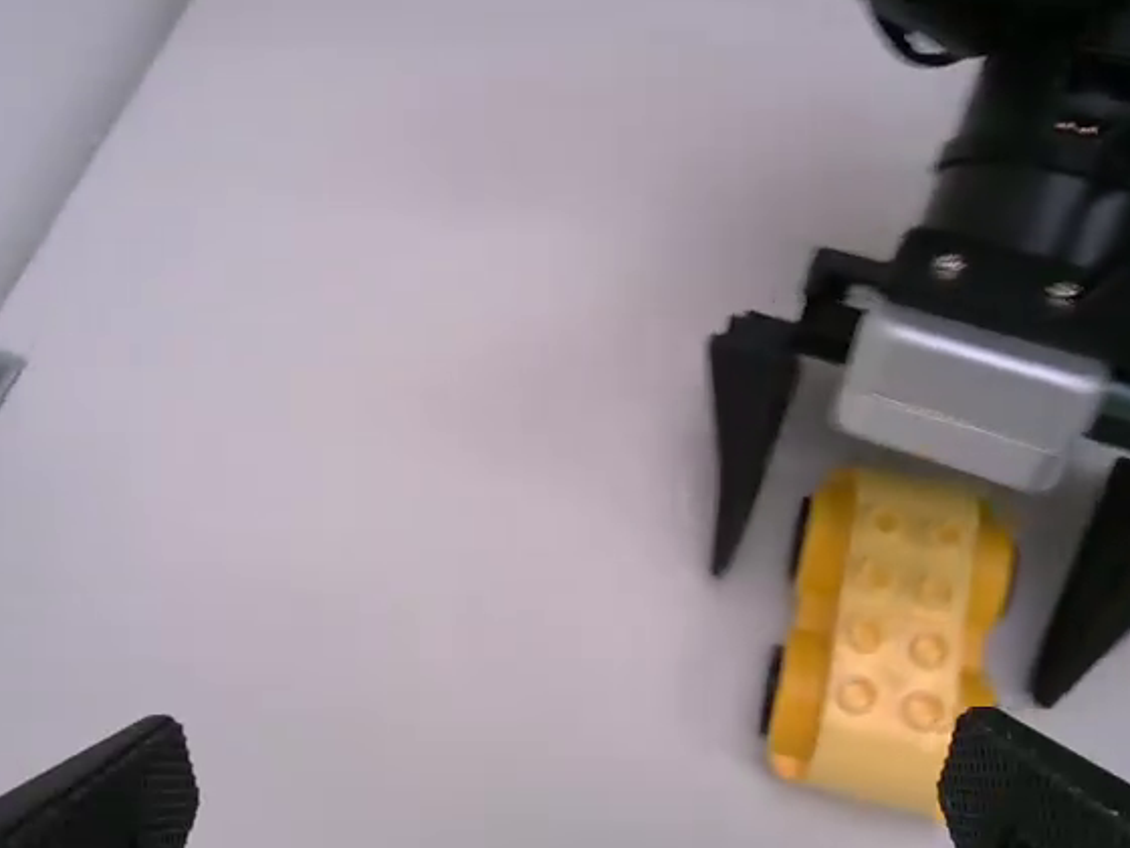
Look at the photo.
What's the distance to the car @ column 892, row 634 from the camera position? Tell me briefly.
20.7cm from the camera.

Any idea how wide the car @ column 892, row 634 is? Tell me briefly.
5.3cm, roughly.

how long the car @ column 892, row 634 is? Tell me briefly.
Around 9.1cm long.

